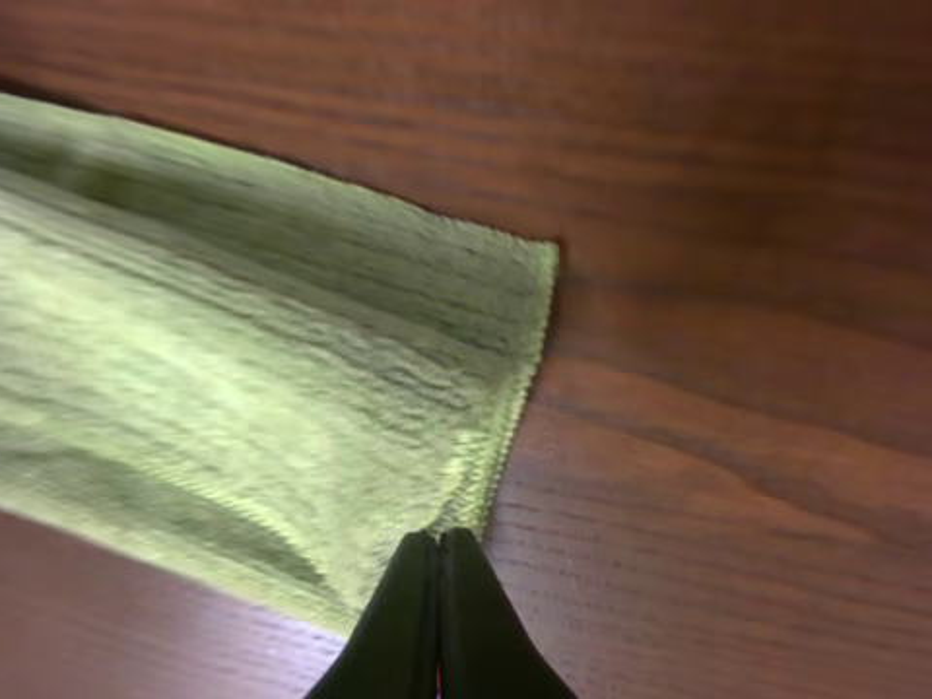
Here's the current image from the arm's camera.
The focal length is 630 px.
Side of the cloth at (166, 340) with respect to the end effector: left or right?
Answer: left
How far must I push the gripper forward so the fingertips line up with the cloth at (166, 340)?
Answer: about 9.8 centimetres
